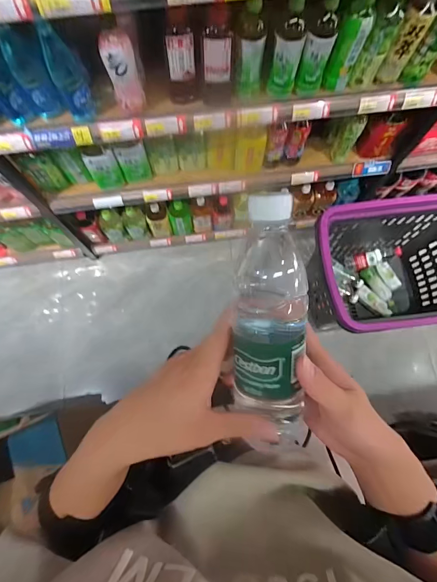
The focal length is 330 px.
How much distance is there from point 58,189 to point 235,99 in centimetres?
61.2

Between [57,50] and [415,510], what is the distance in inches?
34.97

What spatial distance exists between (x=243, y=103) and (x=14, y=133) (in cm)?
54.9

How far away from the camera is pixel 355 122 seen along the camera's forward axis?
0.953 meters

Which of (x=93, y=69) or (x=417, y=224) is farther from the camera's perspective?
(x=417, y=224)

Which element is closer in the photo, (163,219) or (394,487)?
(394,487)

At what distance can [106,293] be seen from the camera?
1539 millimetres

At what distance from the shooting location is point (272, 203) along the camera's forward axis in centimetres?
132.2

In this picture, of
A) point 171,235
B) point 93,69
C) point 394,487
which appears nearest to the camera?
point 394,487

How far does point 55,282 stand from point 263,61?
1210mm

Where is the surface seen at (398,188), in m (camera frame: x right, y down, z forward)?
(0.723, -0.414, 1.325)

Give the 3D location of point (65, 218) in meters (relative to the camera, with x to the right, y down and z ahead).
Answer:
(-0.572, -0.270, 1.230)

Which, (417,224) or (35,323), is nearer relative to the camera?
(417,224)

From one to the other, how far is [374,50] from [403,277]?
97.8cm

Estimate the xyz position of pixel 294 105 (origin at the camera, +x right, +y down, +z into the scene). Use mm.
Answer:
(184, -453, 805)

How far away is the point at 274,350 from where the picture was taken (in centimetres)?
26.3

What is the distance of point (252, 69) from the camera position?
725mm

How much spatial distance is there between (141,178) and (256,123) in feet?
1.358

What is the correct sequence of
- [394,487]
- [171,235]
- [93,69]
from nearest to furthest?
1. [394,487]
2. [93,69]
3. [171,235]

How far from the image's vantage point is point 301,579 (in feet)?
0.892

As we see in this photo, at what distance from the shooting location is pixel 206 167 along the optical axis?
1.077 meters

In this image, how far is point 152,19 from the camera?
0.706 meters

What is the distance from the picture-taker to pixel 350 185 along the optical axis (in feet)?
4.354
